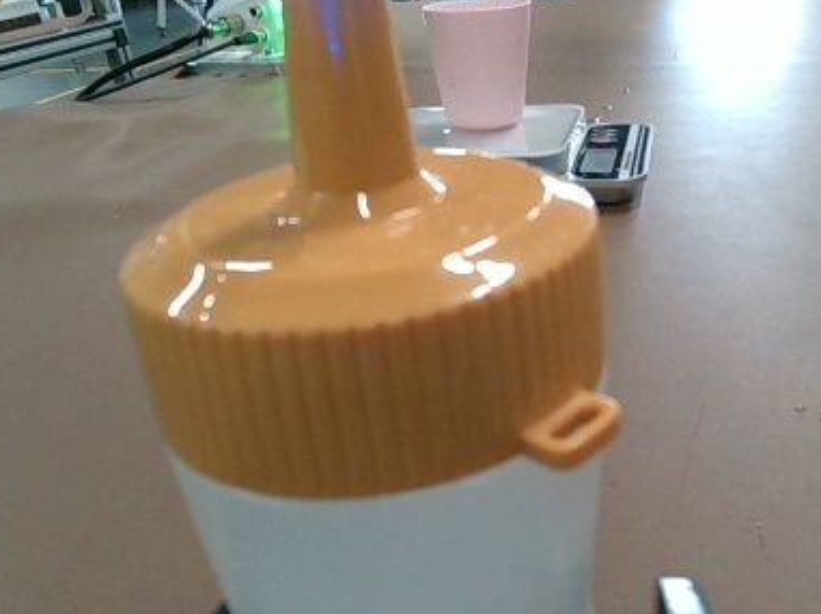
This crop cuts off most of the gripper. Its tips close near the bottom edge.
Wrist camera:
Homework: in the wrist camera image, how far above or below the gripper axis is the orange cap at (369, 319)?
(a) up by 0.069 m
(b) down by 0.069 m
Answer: (a)
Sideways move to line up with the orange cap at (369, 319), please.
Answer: Left by 0.003 m
